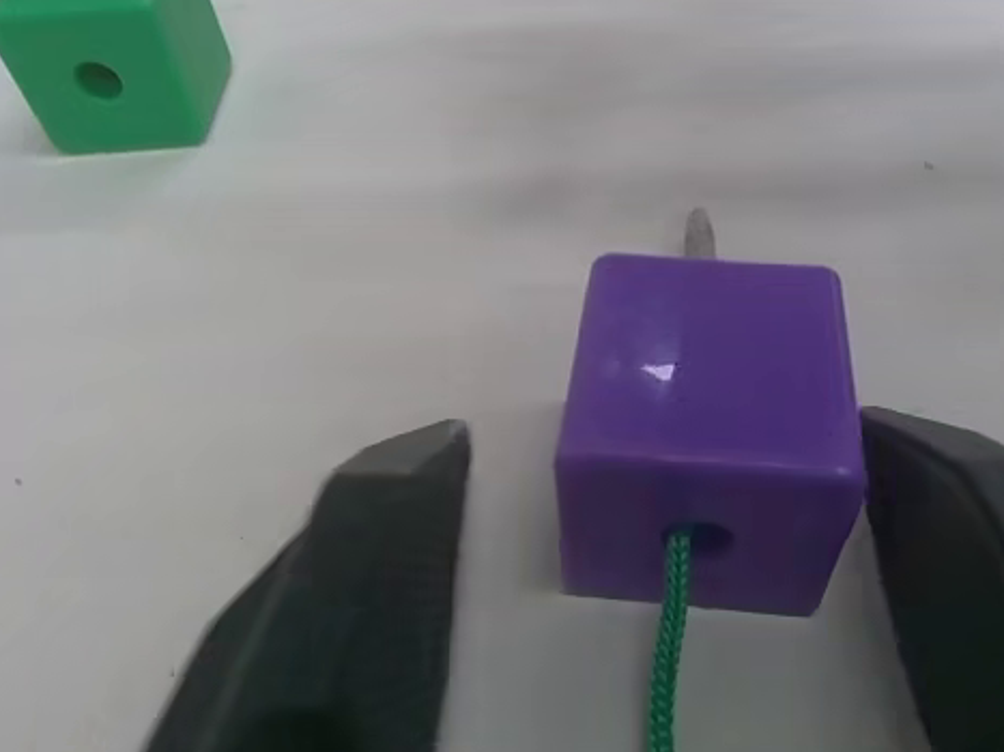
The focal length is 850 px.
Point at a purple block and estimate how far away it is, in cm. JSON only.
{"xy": [712, 411], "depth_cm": 8.0}
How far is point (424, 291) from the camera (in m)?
0.133
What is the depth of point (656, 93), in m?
0.169
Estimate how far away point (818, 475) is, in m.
0.075
